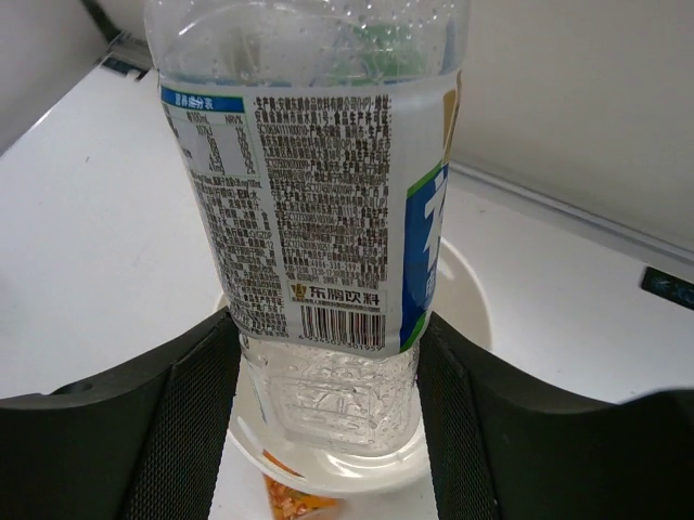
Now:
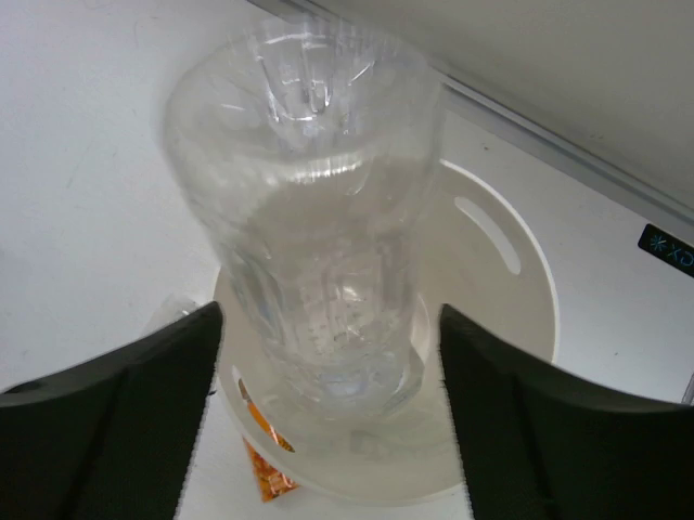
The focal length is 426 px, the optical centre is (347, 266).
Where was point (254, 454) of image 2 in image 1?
[269, 482]
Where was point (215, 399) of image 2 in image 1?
[241, 440]
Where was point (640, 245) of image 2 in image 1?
[642, 286]
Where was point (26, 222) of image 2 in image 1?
[101, 291]
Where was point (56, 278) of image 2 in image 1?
[118, 336]
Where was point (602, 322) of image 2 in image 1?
[613, 361]
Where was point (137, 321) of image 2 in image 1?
hidden
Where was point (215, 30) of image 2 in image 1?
hidden
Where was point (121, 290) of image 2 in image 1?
hidden
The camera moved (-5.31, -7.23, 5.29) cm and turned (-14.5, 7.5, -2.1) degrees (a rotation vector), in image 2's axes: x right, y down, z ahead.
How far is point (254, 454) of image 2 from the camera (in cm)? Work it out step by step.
Same point in image 1: (269, 482)
Lens distortion: small
Corrected for the turn = (269, 482) rotated by (14.5, -7.5, 2.1) degrees = (213, 360)
Disparity in y = 360 - 454 = -94 px
Pixels from centre = 360 - 266 = 94 px
Depth = (focal length · move down - pixels from centre · move ahead) / disparity = (426 · (-7.23) - 94 · 5.29) / (-94) = (-3079.98 - 497.26) / (-94) = -3577.24 / (-94) = 38.1 cm
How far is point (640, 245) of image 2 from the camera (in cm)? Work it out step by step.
Same point in image 1: (642, 286)
Lens distortion: small
Corrected for the turn = (642, 286) rotated by (14.5, -7.5, 2.1) degrees = (571, 189)
Disparity in x = 571 - 640 = -69 px
Pixels from centre = 571 - 347 = 224 px
Depth = (focal length · move right - pixels from centre · move ahead) / disparity = (426 · (-5.31) - 224 · 5.29) / (-69) = (-2262.06 - 1184.96) / (-69) = -3447.02 / (-69) = 50.0 cm
